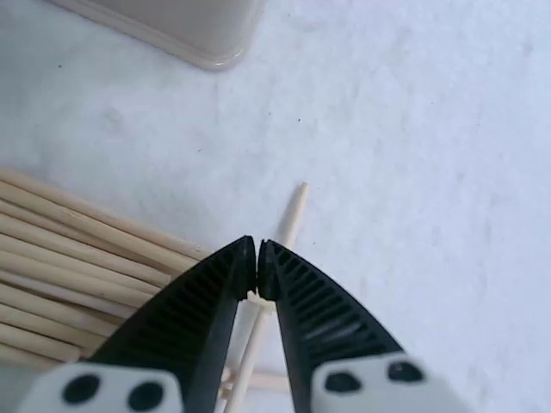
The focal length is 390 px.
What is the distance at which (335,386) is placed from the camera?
7.4 cm

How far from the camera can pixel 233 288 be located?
11.4cm

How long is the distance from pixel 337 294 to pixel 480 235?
0.134 metres

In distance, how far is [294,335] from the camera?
0.091 meters

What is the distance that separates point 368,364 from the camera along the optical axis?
78mm

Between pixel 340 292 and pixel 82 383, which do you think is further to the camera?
pixel 340 292

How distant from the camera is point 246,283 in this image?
128 mm

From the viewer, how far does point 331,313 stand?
96mm

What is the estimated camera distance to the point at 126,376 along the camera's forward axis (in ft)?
0.237

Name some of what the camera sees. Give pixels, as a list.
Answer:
- basket (202, 39)
- single loose chopstick (292, 214)

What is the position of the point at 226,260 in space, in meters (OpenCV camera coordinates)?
(-0.018, 0.017, 0.124)

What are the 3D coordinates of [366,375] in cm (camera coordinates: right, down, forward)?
(1.6, 3.3, 7.5)

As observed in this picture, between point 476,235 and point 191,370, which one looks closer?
point 191,370

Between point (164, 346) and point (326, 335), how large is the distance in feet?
0.120

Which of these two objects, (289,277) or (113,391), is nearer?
(113,391)

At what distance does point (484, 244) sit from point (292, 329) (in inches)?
5.95

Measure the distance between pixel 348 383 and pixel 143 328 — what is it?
4.9 centimetres

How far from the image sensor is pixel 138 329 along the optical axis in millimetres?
91
